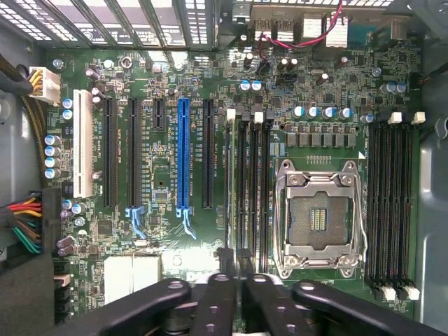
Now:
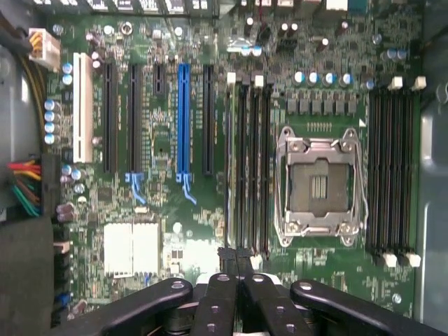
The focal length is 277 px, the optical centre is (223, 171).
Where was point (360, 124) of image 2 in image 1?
[360, 157]
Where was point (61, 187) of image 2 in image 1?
[61, 220]
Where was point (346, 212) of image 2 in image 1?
[345, 244]
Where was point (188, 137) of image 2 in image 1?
[188, 170]
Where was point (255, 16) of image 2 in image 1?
[255, 50]
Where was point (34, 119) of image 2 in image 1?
[34, 153]
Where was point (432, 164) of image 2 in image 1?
[432, 198]
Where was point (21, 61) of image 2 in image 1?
[21, 99]
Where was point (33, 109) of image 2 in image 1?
[33, 144]
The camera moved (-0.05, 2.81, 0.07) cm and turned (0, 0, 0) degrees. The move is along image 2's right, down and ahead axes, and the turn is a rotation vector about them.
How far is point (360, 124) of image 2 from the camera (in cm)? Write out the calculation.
Match in image 1: (360, 157)
Lens distortion: small
With the camera's turn undone = (360, 157) rotated by (0, 0, 0) degrees = (360, 157)
Parallax in y = 157 - 124 = 33 px
Pixels from centre = 157 - 171 = -14 px
Depth = (focal length · move down - pixels from centre · move ahead) / parallax = (277 · 2.81 - (-14) · 0.07) / 33 = (778.37 - (-0.98)) / 33 = 779.35 / 33 = 23.6 cm
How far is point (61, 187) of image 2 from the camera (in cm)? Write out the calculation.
Match in image 1: (61, 220)
Lens distortion: small
With the camera's turn undone = (61, 220) rotated by (0, 0, 0) degrees = (61, 220)
Parallax in y = 220 - 187 = 33 px
Pixels from centre = 220 - 171 = 49 px
Depth = (focal length · move down - pixels from centre · move ahead) / parallax = (277 · 2.81 - 49 · 0.07) / 33 = (778.37 - 3.43) / 33 = 774.94 / 33 = 23.5 cm
